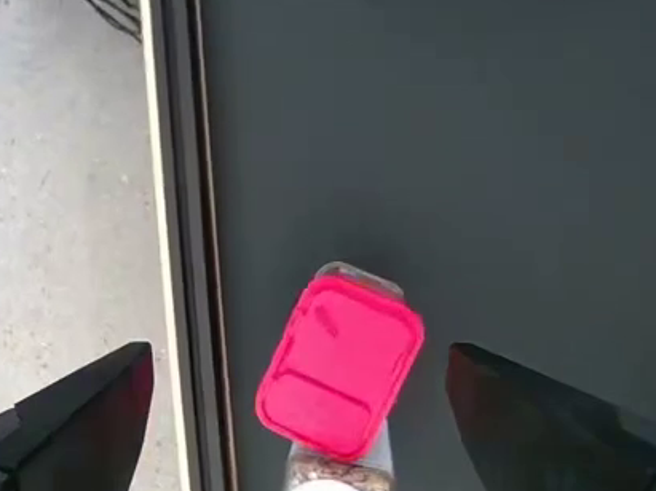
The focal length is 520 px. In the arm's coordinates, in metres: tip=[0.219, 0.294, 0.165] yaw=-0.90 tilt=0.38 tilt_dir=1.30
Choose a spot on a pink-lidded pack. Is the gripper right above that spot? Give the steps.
Pink-lidded pack: at (355, 335)
Where the gripper would land: (341, 316)
Offset right in the picture ≈ 0.005 m
Offset up in the picture ≈ -0.007 m
Picture right, in the arm's axes = (cos(yaw), sin(yaw)) = (cos(-0.90), sin(-0.90)) = (0.622, -0.783)
Picture up, in the arm's axes = (-sin(yaw), cos(yaw)) = (0.783, 0.622)
Move = offset right × picture right + offset up × picture up = 0.005 × (0.622, -0.783) + (-0.007) × (0.783, 0.622) = (-0.002, -0.008) m
Goal = tip + move = (0.219, 0.294) + (-0.002, -0.008) = (0.217, 0.286) m
Length of the move = √((-0.002)² + (-0.008)²) = 0.008 m
Lined up (within 0.02 m)? 0.008 < 0.02, so yes
